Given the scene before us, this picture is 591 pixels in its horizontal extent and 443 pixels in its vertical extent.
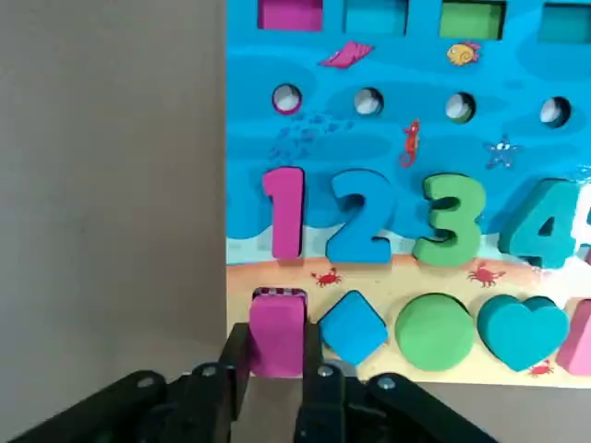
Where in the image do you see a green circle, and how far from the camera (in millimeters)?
(435, 332), 154 millimeters

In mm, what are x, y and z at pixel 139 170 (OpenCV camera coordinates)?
(-67, -24, 153)

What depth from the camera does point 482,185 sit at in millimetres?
146

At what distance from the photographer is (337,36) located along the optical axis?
0.14 m

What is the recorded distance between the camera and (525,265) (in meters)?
0.15

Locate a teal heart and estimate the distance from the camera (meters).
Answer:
(523, 328), 0.153 meters

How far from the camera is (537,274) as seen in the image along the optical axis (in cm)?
15.4

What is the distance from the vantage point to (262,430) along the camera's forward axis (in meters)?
0.18

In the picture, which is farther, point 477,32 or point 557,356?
point 557,356

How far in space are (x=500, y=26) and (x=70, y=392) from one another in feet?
0.82

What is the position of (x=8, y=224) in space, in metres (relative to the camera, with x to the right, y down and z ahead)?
(-0.129, -0.001, 0.159)

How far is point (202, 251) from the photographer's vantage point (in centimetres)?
15.9

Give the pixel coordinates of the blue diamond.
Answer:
[351,324]

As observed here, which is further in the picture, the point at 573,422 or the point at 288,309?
the point at 573,422

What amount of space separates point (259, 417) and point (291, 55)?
0.17 meters

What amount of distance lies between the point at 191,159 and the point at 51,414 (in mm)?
148

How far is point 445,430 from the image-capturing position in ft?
0.27

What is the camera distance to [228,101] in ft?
0.46

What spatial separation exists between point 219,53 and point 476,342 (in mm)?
166

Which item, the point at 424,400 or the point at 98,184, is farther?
the point at 98,184
